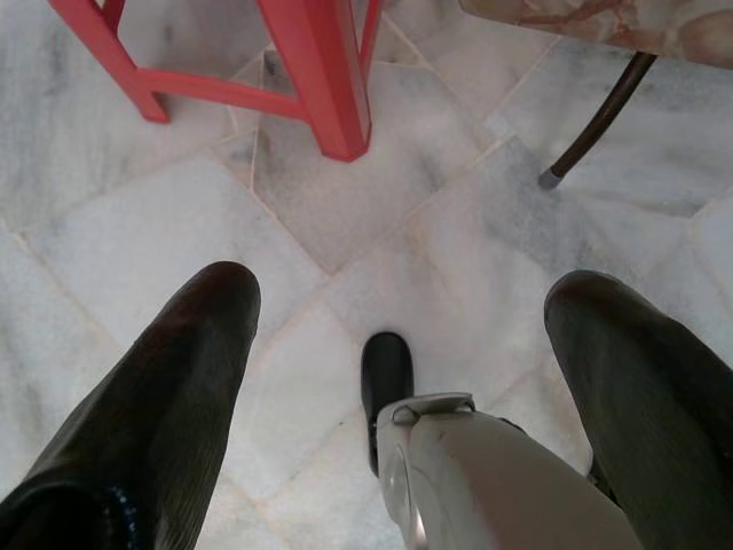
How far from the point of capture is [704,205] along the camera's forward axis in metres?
0.643

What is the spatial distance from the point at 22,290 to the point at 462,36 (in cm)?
73.2

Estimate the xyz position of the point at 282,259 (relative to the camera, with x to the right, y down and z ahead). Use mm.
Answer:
(-114, -22, 651)

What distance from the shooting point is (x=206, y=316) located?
8.2cm

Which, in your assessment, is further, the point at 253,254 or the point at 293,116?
the point at 253,254

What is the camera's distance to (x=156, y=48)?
0.676m

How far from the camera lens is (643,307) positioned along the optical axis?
8.4cm

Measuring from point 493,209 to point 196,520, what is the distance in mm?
623

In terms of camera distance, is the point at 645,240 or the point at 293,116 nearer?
the point at 293,116

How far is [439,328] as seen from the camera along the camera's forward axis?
0.641 metres

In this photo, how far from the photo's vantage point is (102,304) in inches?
25.78

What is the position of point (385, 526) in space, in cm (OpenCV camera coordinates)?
(3.0, 34.1, 62.4)

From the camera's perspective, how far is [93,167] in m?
0.668

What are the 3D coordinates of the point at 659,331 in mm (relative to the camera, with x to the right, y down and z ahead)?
(50, 9, 76)

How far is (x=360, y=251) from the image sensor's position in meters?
0.649

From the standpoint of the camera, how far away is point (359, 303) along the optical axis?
0.645 metres

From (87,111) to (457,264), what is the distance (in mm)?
579

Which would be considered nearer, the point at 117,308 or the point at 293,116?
the point at 293,116

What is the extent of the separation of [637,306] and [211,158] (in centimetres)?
66.0

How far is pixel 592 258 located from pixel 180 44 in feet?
2.197

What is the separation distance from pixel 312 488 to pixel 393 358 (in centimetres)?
21.2
